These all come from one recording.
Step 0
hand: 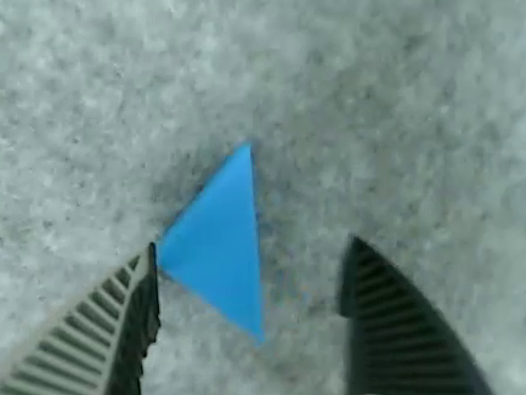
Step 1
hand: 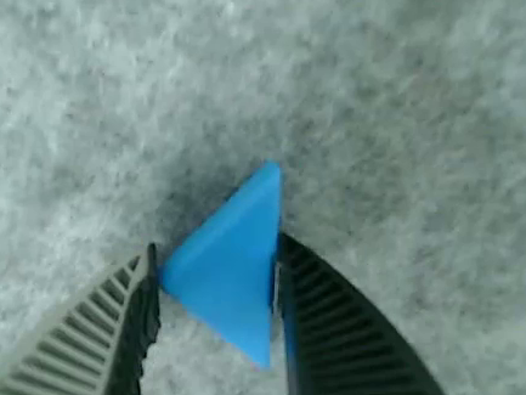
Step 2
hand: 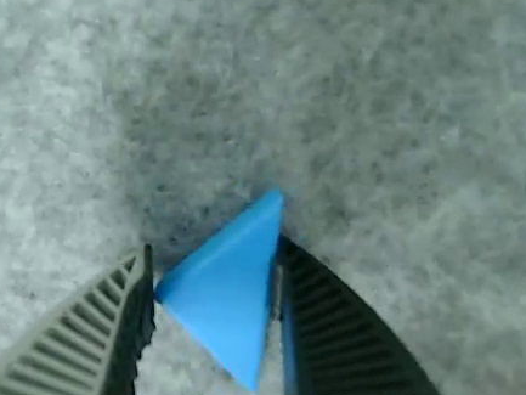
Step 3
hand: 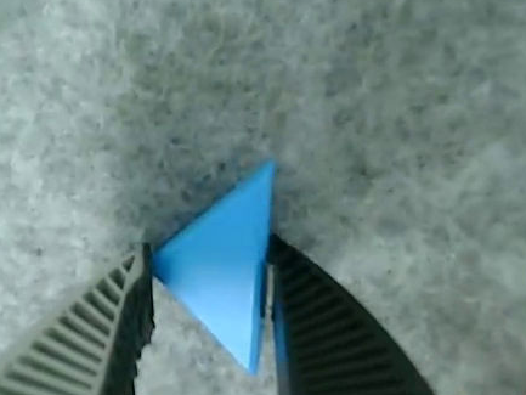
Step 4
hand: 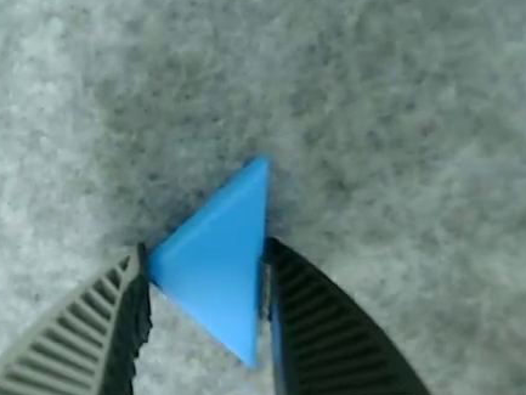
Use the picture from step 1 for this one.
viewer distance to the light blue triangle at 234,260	114 millimetres
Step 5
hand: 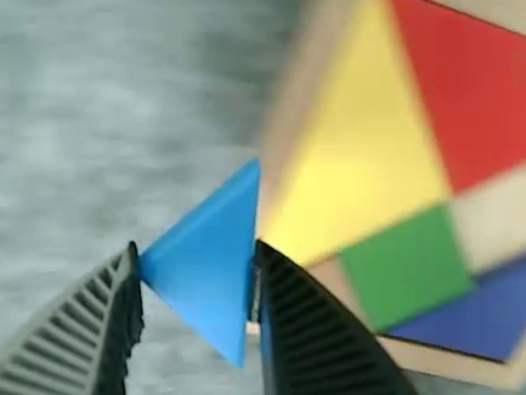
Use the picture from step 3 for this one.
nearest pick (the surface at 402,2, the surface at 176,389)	the surface at 402,2
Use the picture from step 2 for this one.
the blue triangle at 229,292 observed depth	118 millimetres
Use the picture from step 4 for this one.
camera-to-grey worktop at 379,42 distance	114 millimetres
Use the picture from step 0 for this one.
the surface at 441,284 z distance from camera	143 millimetres
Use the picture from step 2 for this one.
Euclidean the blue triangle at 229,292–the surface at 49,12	67 millimetres
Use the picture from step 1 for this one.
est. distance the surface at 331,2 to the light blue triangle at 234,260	54 millimetres
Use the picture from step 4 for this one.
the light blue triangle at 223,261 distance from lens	117 millimetres
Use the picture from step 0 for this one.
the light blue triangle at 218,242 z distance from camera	119 millimetres
